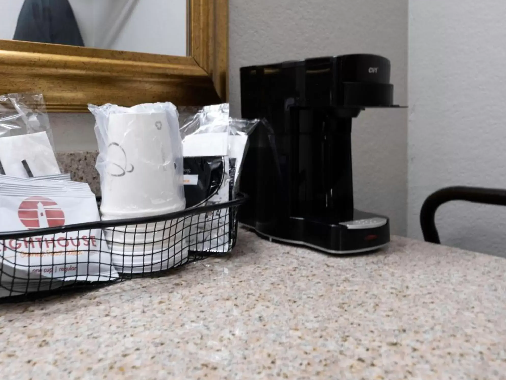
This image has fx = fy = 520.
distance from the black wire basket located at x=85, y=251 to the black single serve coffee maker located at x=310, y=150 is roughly thirty centimetres
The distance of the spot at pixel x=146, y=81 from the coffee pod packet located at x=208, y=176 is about eighteen centimetres.
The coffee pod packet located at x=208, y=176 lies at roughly fifty-nine centimetres from the camera.
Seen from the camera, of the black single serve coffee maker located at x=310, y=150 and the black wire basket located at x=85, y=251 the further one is the black single serve coffee maker.
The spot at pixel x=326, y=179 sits sixty-five centimetres from the camera.
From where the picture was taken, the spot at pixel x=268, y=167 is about sixty-five centimetres away.
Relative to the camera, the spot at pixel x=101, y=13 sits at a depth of sixty-eight centimetres.
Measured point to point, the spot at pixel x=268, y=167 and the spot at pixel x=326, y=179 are seven centimetres apart.
